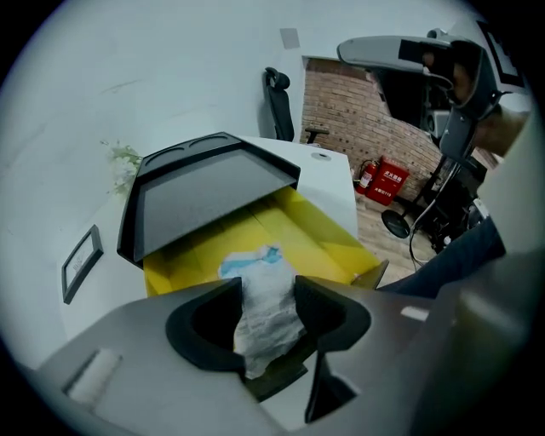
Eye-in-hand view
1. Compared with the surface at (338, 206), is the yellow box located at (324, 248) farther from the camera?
no
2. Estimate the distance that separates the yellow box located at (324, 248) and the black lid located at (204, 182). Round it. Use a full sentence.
The segment joining the yellow box located at (324, 248) and the black lid located at (204, 182) has a length of 7 in.
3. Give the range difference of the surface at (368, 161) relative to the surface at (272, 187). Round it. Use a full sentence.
The range offset of the surface at (368, 161) beyond the surface at (272, 187) is 47 in.
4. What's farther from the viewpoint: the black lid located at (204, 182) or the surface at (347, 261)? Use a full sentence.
In terms of distance to the camera, between the black lid located at (204, 182) and the surface at (347, 261) the larger belongs to the black lid located at (204, 182).
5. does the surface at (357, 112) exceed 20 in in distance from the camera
yes
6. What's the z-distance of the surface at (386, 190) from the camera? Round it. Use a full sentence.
The range from the camera to the surface at (386, 190) is 48 in.
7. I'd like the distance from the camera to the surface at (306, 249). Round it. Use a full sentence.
Relative to the camera, the surface at (306, 249) sits at a depth of 6 in.
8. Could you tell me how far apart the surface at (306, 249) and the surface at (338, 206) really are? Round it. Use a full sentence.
As the crow flies, the surface at (306, 249) to the surface at (338, 206) is 5 in.
